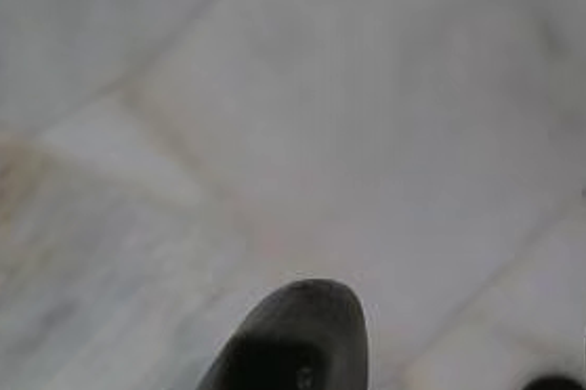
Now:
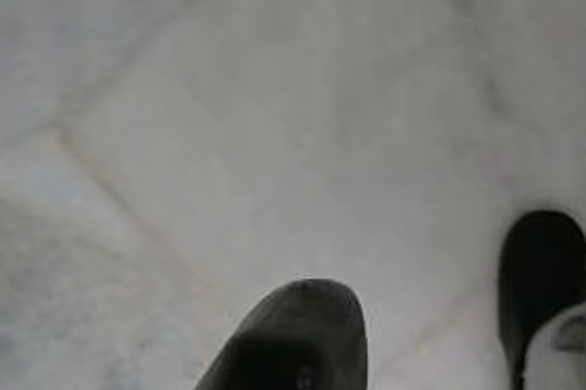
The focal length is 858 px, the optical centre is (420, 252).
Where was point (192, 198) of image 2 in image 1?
[256, 152]
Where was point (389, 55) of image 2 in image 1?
[446, 5]
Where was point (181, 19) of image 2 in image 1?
out of view
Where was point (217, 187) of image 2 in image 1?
[281, 140]
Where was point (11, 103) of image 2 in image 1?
[74, 69]
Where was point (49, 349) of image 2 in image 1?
[115, 309]
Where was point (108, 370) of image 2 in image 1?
[175, 327]
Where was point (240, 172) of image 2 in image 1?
[303, 125]
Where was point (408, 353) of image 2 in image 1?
[477, 295]
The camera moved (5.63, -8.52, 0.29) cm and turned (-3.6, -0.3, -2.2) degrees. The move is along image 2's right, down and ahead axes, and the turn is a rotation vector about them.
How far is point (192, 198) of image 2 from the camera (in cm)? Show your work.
Match in image 1: (256, 152)
Lens distortion: small
Corrected for the turn = (256, 152) rotated by (3.6, 0.3, 2.2) degrees = (264, 91)
Parallax in y = 91 - 198 = -107 px
Pixels from centre = 91 - 252 = -161 px
Depth = (focal length * move down - pixels from centre * move ahead) / parallax = (858 * (-8.52) - (-161) * 0.29) / (-107) = (-7310.16 - (-46.69)) / (-107) = -7263.47 / (-107) = 67.9 cm
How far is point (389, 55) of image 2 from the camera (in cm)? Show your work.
Match in image 1: (446, 5)
Lens distortion: small
Corrected for the turn = (446, 5) rotated by (3.6, 0.3, 2.2) degrees = (462, -53)
Parallax in y = -53 - 55 = -108 px
Pixels from centre = -53 - 252 = -305 px
Depth = (focal length * move down - pixels from centre * move ahead) / parallax = (858 * (-8.52) - (-305) * 0.29) / (-108) = (-7310.16 - (-88.45)) / (-108) = -7221.71 / (-108) = 66.9 cm
